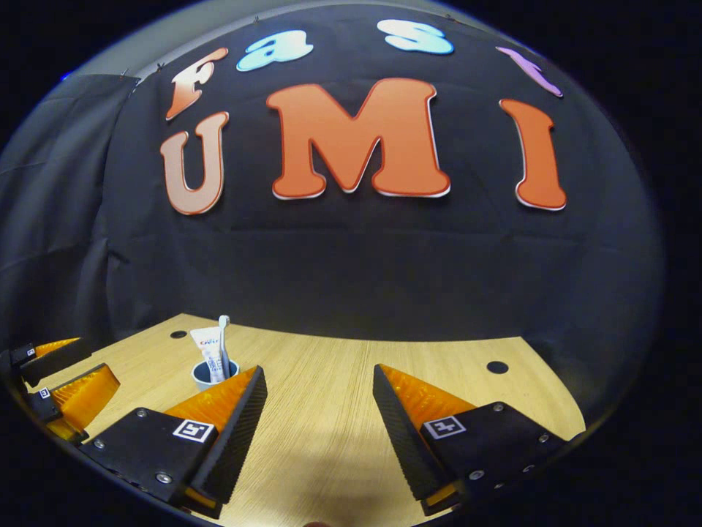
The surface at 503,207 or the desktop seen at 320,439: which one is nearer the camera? desktop seen at 320,439
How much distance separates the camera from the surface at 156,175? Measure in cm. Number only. 46.7
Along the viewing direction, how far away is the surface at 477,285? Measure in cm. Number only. 46.1
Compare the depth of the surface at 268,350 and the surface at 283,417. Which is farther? surface at 268,350
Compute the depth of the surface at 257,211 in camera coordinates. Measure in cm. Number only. 46.2
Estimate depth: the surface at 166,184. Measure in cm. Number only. 47.4
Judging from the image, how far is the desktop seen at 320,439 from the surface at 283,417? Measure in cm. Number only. 8.4
